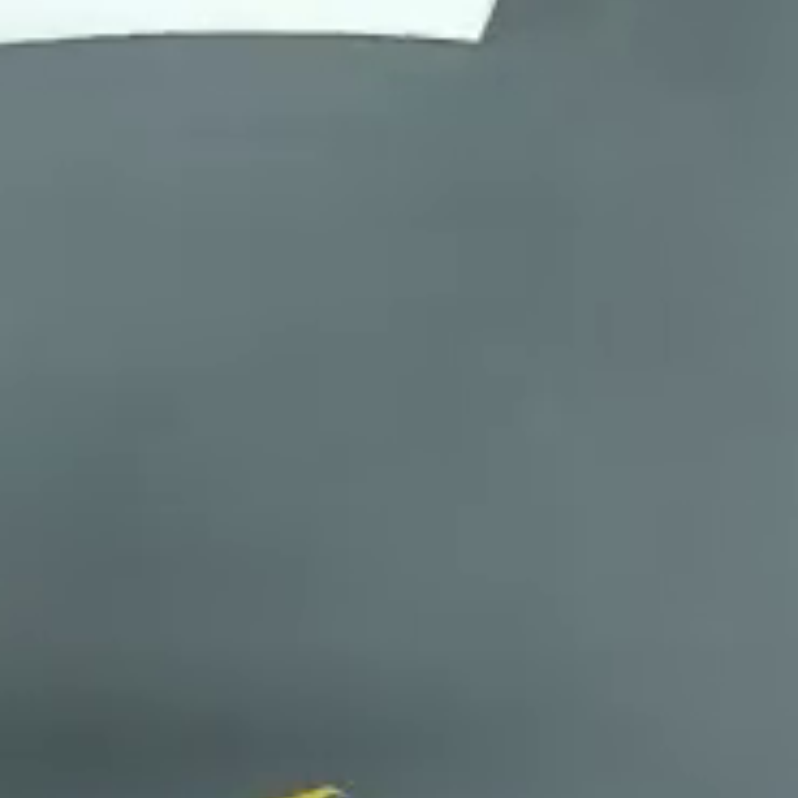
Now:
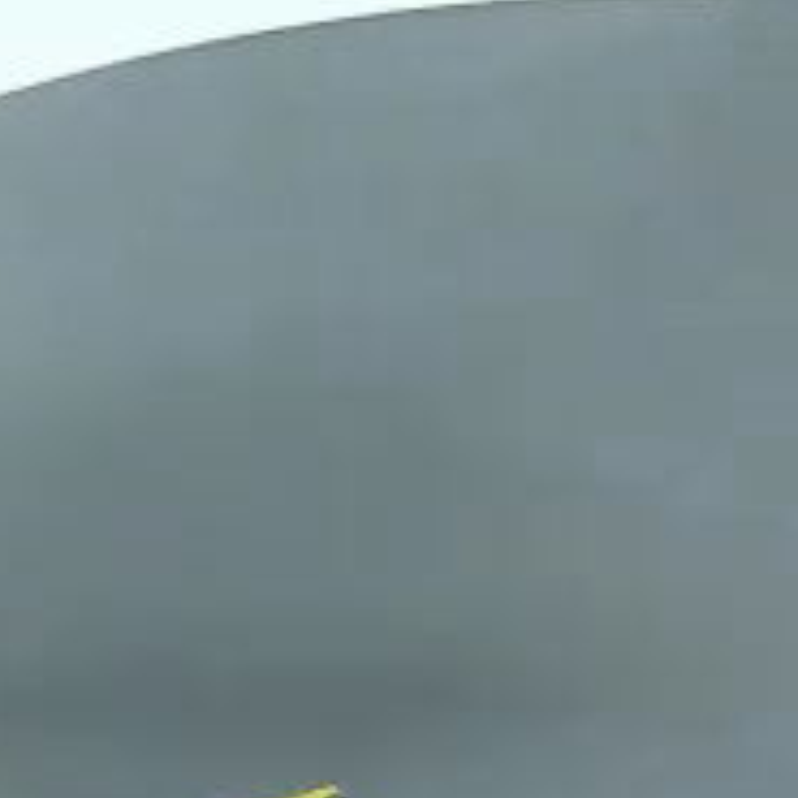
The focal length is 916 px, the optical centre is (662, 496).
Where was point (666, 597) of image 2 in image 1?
[365, 667]
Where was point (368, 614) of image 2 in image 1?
[62, 669]
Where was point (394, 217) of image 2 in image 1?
[119, 249]
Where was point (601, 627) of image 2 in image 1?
[297, 696]
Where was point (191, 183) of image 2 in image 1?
out of view
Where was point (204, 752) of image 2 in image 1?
out of view
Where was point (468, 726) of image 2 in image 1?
[161, 795]
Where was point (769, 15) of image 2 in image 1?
[525, 70]
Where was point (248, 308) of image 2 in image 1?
out of view
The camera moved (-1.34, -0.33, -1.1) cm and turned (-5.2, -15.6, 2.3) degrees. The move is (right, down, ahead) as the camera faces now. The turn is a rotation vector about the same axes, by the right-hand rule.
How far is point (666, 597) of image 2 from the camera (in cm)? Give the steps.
Match in image 1: (365, 667)
Lens distortion: too large to triangulate
Depth ≈ 26.9 cm
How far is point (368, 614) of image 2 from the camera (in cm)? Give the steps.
Match in image 1: (62, 669)
Lens distortion: too large to triangulate
Depth ≈ 26.2 cm
